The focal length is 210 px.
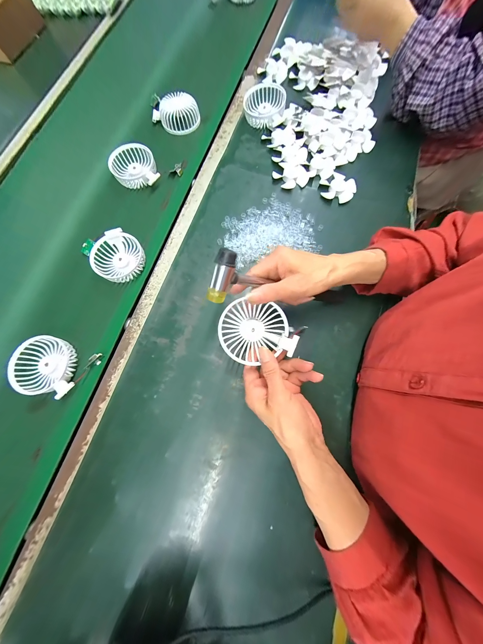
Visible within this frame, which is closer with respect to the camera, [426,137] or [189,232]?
[189,232]

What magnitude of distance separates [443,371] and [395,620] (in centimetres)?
23.2

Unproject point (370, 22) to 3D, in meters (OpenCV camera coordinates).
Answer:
(0.255, -0.592, 0.421)

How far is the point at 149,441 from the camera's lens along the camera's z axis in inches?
12.69

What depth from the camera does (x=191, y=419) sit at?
33.1 centimetres

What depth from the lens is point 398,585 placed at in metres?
0.20

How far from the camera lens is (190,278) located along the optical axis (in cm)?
38.5

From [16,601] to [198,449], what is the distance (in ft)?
0.93

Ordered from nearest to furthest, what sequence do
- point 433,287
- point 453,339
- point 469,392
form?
1. point 469,392
2. point 453,339
3. point 433,287

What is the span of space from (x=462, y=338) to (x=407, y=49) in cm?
55.1

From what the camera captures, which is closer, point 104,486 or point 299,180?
point 104,486

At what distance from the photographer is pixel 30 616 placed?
271mm

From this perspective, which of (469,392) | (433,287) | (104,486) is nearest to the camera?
(469,392)

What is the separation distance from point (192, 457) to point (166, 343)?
179 mm

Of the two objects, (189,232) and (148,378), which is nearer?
(148,378)

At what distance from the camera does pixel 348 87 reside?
477 mm

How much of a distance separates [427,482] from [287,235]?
0.37m

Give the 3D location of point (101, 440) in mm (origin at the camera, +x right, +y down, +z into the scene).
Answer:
(-212, 179, 322)

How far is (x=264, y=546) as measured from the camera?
0.30m

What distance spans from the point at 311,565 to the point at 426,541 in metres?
0.17

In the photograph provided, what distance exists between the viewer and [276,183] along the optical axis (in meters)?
0.43

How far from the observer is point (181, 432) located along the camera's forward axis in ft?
1.07

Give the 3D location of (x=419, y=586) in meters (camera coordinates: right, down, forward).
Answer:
(0.169, 0.251, 0.203)
